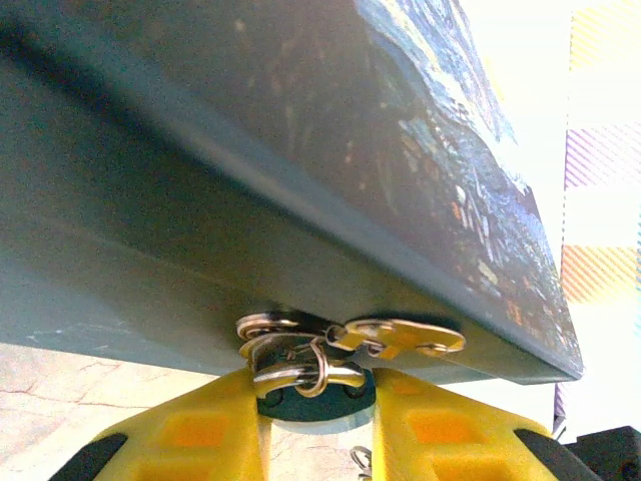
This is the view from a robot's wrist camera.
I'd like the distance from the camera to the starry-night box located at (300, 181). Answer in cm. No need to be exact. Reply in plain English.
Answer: I'd say 4 cm.
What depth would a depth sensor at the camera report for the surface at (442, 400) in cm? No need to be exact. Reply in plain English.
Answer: 7 cm, roughly.
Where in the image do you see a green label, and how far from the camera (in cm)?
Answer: I'd need a view that shows the green label, and this one doesn't.
